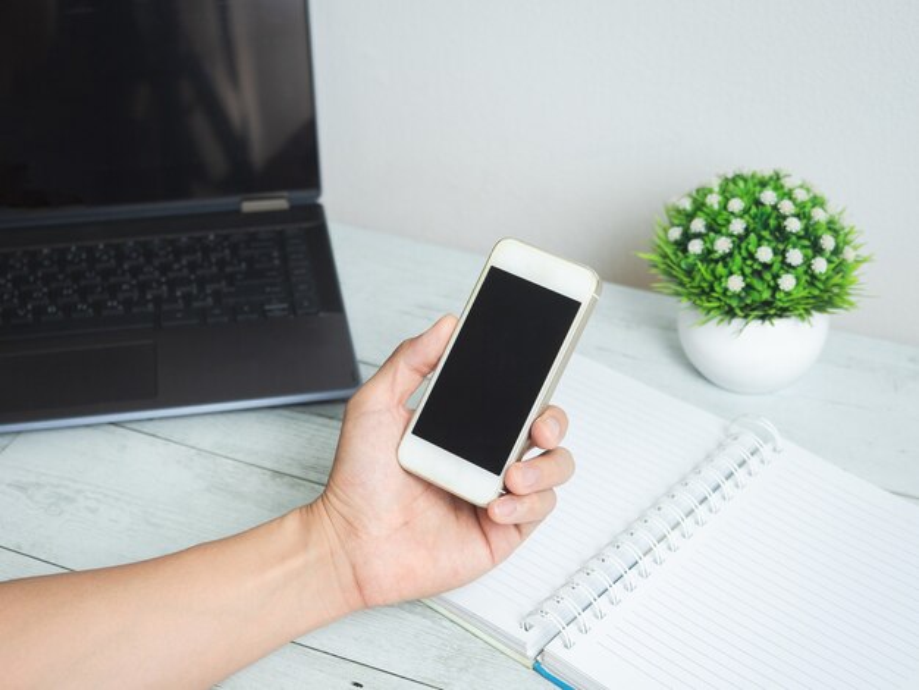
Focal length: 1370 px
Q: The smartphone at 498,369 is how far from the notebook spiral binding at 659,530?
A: 4.6 inches
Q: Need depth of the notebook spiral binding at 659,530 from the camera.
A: 27.0 inches
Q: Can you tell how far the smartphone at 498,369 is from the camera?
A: 26.1 inches
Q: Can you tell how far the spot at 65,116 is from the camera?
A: 32.3 inches
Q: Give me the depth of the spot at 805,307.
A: 29.4 inches
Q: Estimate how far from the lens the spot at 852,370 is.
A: 32.6 inches
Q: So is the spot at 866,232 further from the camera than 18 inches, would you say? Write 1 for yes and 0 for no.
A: 1
